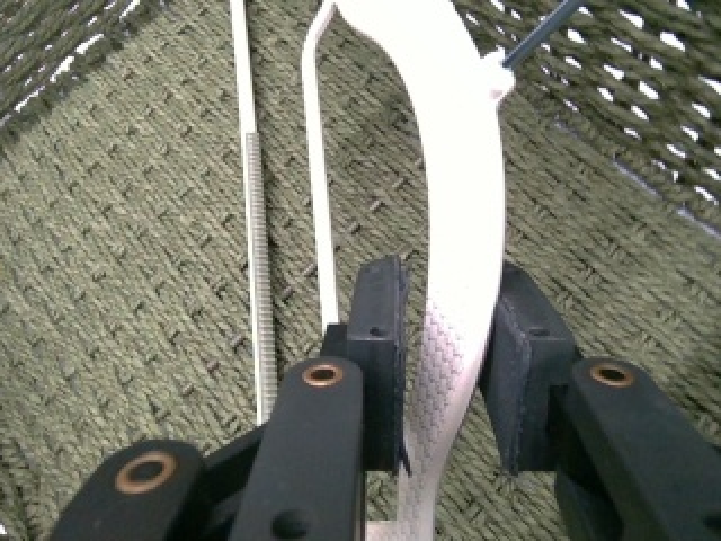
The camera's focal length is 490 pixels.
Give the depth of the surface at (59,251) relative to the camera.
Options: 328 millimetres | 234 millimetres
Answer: 234 millimetres
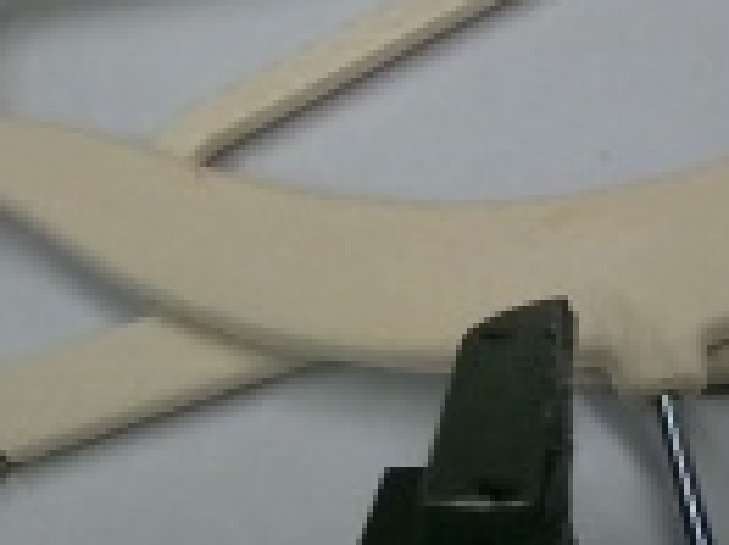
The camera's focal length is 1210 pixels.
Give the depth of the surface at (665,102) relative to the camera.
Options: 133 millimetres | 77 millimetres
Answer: 133 millimetres
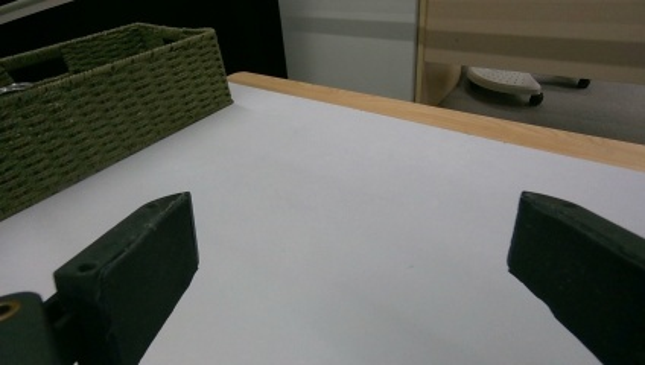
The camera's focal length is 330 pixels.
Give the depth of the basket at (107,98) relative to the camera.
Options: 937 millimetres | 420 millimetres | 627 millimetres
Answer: 420 millimetres
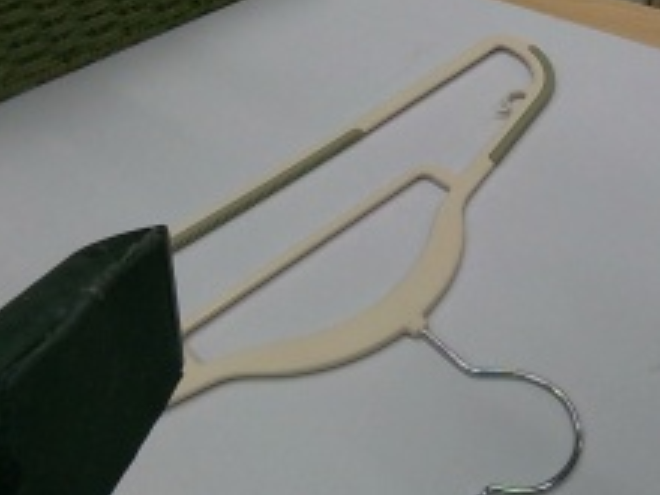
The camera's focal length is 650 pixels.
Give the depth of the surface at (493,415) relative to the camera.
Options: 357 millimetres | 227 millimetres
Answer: 227 millimetres
